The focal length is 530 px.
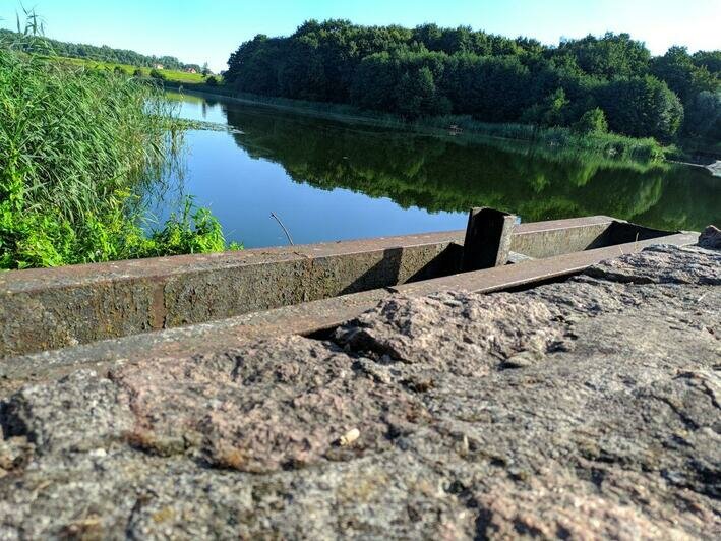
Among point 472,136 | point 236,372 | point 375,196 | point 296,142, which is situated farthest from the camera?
point 472,136

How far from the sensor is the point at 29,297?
2.40 m

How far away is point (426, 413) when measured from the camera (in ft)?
5.45

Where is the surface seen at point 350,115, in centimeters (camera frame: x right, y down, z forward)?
(-100, -1528, 5272)

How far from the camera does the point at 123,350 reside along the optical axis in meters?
1.96

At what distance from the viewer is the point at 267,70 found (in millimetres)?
74188

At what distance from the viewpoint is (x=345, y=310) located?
2.58m

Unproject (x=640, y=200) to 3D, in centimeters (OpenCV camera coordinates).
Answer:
(916, -228, 1752)

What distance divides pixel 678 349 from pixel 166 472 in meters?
2.07

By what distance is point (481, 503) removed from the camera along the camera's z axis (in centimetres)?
125

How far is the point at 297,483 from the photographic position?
1.30 metres

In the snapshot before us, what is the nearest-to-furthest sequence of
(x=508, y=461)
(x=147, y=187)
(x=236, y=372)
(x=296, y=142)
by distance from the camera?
(x=508, y=461) < (x=236, y=372) < (x=147, y=187) < (x=296, y=142)

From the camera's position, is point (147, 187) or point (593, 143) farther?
point (593, 143)

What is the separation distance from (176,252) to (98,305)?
7.01 feet

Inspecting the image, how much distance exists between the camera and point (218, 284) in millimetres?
3045

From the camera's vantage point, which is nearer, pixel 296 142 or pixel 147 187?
pixel 147 187

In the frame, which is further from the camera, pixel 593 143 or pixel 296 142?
pixel 593 143

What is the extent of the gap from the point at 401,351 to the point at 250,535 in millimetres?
963

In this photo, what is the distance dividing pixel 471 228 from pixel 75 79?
509 cm

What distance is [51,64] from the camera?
604 centimetres

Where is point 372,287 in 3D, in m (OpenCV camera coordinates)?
(0.09, 0.12, 3.87)

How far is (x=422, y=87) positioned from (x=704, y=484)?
181ft

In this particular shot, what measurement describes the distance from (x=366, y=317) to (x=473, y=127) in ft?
151
